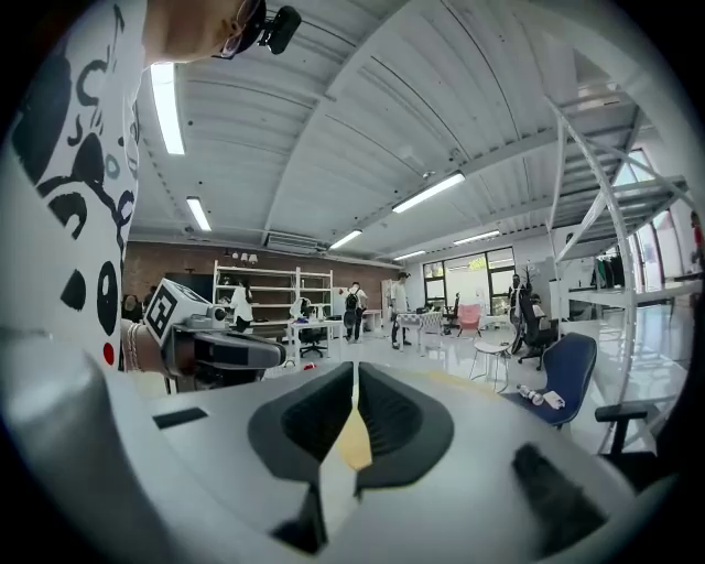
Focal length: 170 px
Operator: From the camera's point of view, is point (x=361, y=347) more than 6 feet away?
Robot: Yep.
Operator: Which is nearest the camera out of point (x=294, y=160) and point (x=418, y=295)? Answer in a sentence.
Robot: Of point (x=294, y=160) and point (x=418, y=295), the lower depth value goes to point (x=294, y=160).
Operator: Distance of point (x=447, y=139) relative to point (x=361, y=347)? Answer in a sentence.
Robot: From point (x=361, y=347) to point (x=447, y=139) it is 14.0 feet.
Operator: Depth reading at point (x=223, y=219)? Answer in a sentence.
Robot: Point (x=223, y=219) has a depth from the camera of 10.2 feet.
Operator: Point (x=437, y=173) from point (x=225, y=235), distance? Answer in a sentence.
Robot: Point (x=437, y=173) and point (x=225, y=235) are 17.0 feet apart.
Operator: Has point (x=225, y=235) got more than 8 feet of space between it and the camera?
Robot: Yep.
